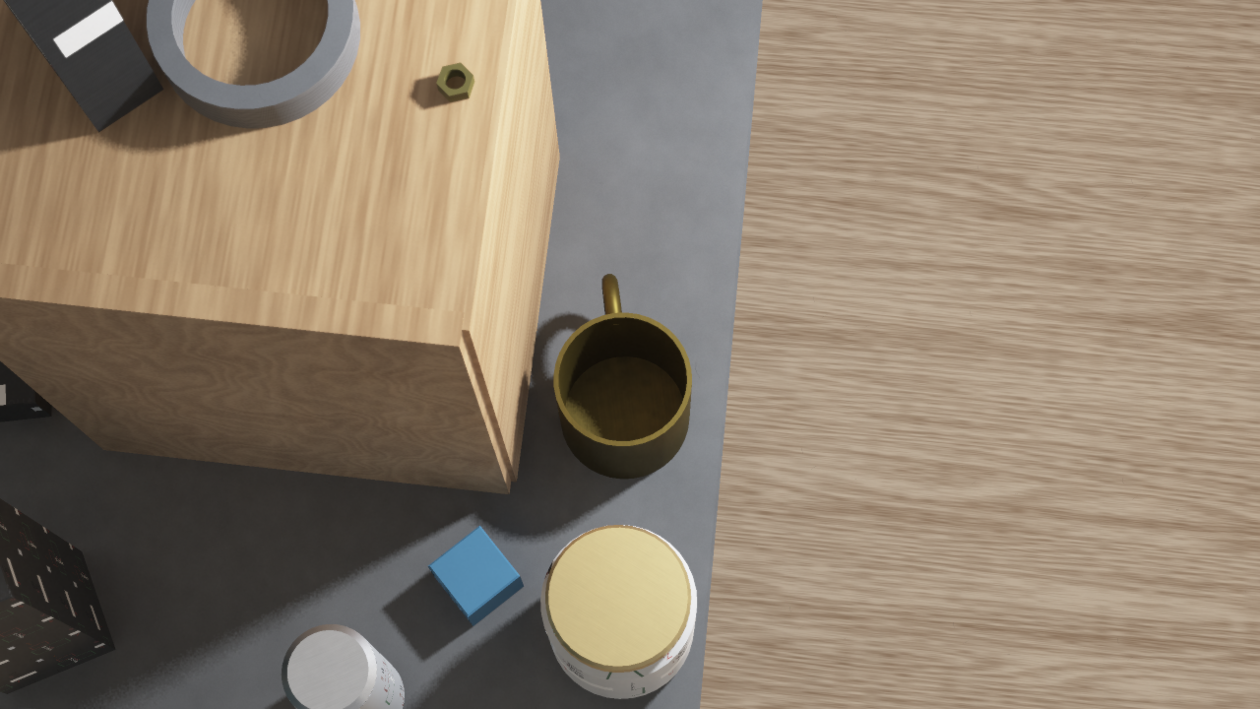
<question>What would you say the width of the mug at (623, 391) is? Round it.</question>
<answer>4 in</answer>
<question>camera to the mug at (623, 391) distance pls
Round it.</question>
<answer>50 in</answer>
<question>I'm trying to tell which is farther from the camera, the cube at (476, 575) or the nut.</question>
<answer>the cube</answer>
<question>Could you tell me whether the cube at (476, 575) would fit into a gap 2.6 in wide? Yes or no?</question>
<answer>yes</answer>
